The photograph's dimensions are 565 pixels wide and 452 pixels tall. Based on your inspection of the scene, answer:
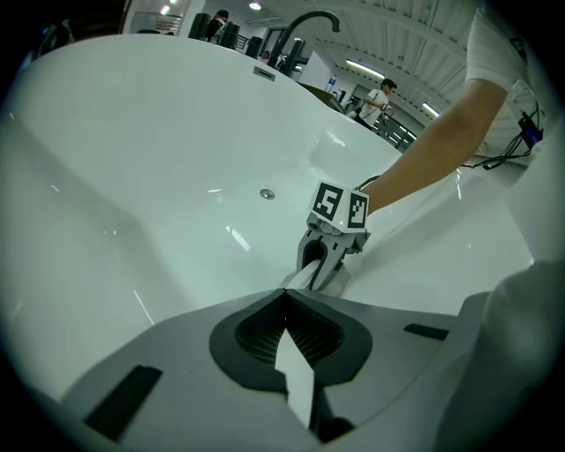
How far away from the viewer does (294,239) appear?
456mm

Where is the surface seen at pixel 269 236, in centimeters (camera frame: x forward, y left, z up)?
(42.7, 4.6, -3.9)

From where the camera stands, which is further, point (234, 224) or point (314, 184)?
point (314, 184)

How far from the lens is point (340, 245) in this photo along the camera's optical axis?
0.708 feet

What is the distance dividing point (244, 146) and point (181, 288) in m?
0.498

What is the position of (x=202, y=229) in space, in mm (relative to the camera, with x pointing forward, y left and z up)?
(347, 232, -15)

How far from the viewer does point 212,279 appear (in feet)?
0.913

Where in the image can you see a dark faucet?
(285,36)

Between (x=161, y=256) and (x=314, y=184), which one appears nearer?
(x=161, y=256)

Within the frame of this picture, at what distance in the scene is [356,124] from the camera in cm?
72.2

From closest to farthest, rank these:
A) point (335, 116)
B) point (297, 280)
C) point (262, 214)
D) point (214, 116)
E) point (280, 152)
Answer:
1. point (297, 280)
2. point (214, 116)
3. point (262, 214)
4. point (280, 152)
5. point (335, 116)

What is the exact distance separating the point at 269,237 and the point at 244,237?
79 millimetres

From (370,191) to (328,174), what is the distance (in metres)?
0.728

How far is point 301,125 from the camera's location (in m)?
0.643

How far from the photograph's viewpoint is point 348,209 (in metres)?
0.181

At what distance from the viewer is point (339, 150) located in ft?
2.684

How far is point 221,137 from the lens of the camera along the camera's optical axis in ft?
1.188

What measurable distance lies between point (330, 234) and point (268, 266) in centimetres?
20.7
